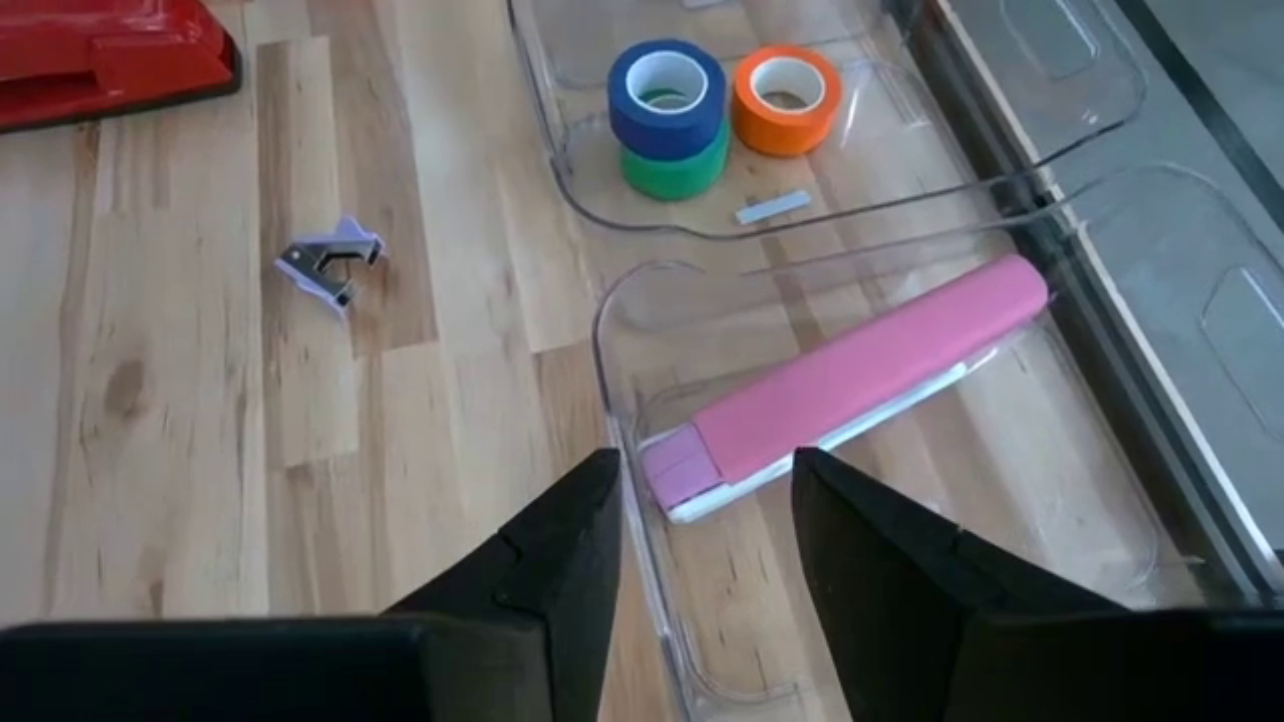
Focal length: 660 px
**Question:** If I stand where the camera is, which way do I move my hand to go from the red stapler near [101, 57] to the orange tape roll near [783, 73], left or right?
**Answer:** right

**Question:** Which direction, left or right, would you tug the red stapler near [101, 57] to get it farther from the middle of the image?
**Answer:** left

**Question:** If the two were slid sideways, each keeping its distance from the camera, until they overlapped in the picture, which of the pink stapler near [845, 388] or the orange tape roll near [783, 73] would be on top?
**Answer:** the pink stapler

